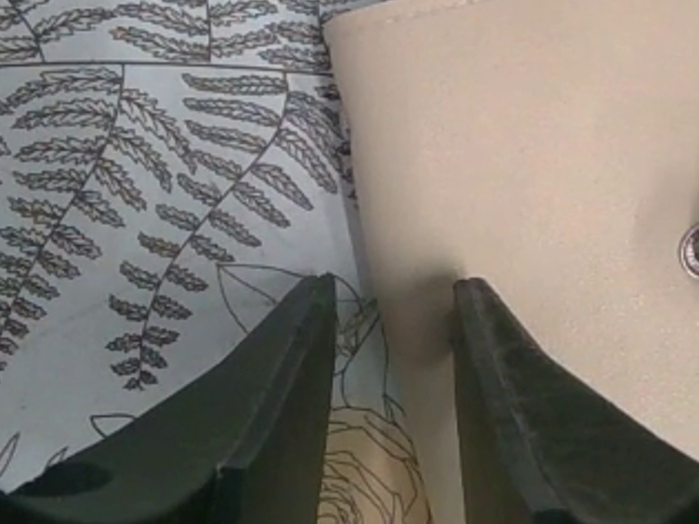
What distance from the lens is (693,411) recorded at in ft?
0.505

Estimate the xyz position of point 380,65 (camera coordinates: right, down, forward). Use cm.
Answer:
(0.5, -3.0, 14.5)

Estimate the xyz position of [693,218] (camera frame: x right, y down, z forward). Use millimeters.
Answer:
(56, -7, 153)

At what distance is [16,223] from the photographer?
143mm

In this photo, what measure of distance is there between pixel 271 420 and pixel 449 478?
7.1 cm

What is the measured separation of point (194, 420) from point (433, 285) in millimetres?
65

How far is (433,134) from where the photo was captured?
0.479 ft

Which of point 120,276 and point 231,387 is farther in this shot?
point 120,276

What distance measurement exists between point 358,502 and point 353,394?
17 mm

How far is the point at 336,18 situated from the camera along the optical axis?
0.148 m

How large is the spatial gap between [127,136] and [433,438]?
67mm

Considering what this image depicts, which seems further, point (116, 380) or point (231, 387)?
point (116, 380)

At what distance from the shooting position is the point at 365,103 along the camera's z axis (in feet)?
0.480

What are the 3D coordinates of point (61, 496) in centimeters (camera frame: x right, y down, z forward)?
(-2.1, 1.7, 7.2)

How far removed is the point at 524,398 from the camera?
96 millimetres

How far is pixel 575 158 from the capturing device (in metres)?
0.149

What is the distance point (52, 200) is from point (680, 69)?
101mm

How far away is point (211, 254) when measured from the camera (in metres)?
0.150

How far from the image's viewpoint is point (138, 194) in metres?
0.147

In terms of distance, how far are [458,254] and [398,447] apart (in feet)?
0.111
